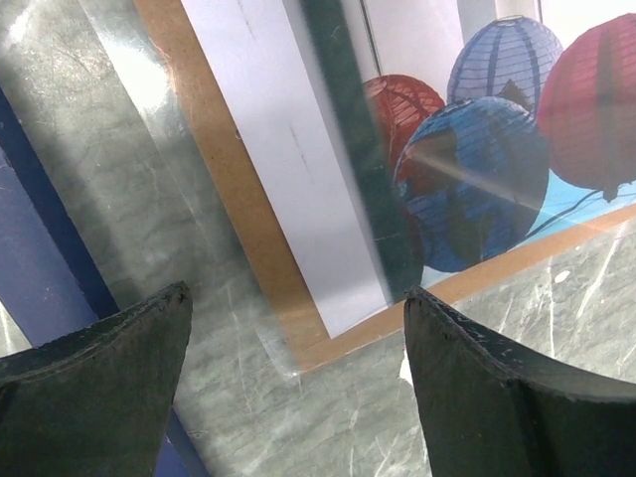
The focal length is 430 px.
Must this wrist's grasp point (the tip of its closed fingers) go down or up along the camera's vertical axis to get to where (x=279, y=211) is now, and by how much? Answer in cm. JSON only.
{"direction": "up", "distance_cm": 2.8}

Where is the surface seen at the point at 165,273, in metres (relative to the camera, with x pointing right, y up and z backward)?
(-0.053, -0.012, -0.147)

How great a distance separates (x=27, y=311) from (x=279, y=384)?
99 millimetres

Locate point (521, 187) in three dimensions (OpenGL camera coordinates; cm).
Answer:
(8.2, 2.1, -17.4)

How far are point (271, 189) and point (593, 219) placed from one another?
0.497 ft

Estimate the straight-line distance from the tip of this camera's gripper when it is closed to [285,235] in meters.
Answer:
0.021

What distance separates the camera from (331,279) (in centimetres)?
16.7

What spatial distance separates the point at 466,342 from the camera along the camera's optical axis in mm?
93

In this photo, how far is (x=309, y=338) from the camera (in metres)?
0.176

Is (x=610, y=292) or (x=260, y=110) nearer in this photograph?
(x=260, y=110)

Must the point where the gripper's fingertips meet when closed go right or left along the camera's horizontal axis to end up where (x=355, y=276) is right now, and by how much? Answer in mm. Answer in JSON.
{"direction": "right", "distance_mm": 22}

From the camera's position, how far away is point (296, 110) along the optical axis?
0.136m

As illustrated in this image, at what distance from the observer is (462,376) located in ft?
0.292

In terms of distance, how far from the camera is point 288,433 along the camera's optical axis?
19.4cm

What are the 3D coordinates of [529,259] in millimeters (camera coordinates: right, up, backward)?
(96, -10, -195)

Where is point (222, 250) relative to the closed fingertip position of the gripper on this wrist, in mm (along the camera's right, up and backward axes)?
(-26, 14, -1)

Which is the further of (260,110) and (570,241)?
(570,241)

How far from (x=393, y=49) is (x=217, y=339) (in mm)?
120

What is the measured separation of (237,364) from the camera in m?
0.171

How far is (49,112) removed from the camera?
11.9cm

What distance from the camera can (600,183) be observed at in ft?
0.615

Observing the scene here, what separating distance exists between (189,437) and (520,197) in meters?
0.170

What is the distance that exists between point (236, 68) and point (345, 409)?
0.153m

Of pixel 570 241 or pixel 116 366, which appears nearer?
pixel 116 366

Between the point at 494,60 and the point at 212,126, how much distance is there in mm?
99

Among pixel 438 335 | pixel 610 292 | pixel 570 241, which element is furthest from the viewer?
pixel 610 292

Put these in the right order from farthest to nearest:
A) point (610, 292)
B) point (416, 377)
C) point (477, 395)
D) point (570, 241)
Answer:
point (610, 292)
point (570, 241)
point (416, 377)
point (477, 395)
